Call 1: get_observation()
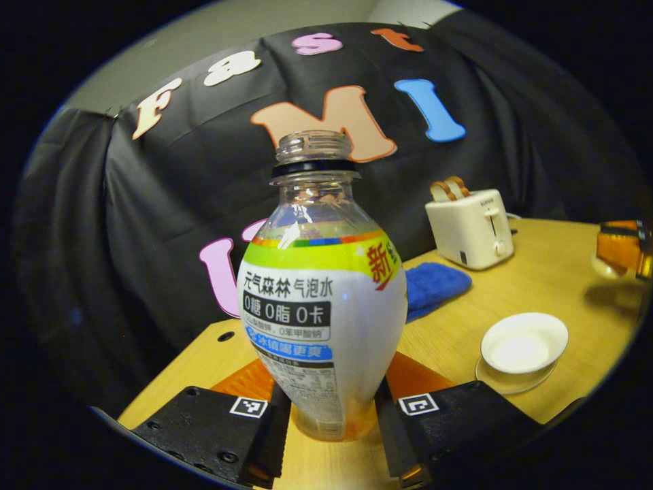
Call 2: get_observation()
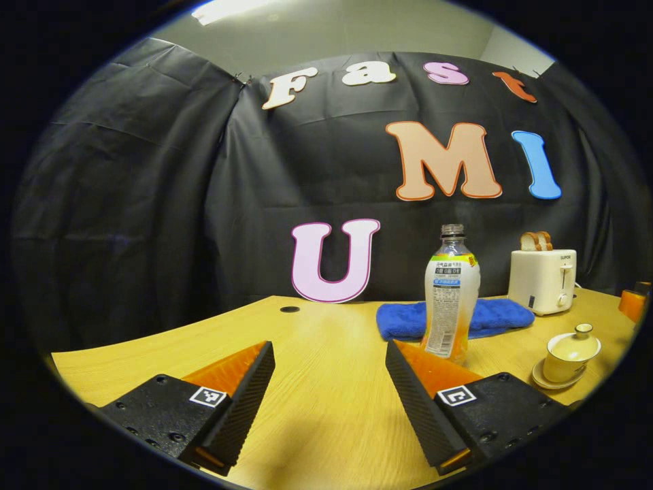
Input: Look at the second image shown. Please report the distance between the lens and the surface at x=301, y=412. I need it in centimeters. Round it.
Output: Its depth is about 15 cm.
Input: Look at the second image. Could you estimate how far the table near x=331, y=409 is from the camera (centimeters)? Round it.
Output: That's 16 cm.
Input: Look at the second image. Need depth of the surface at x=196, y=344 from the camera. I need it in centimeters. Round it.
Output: 29 cm or so.
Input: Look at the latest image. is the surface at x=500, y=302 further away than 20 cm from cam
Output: Yes.
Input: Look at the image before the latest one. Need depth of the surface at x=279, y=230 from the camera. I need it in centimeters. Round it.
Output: Depth: 7 cm.
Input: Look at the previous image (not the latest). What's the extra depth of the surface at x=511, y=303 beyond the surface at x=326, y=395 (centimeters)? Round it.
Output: Depth difference is 15 cm.
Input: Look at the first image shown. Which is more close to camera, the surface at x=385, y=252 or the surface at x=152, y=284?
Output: Pretty sure it's the surface at x=385, y=252.
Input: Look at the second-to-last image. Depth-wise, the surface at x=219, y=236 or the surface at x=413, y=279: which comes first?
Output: It's the surface at x=413, y=279.
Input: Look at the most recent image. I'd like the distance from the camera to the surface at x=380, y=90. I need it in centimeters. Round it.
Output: 61 cm or so.
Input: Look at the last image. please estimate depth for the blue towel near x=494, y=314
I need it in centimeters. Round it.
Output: Estimated at 29 cm.
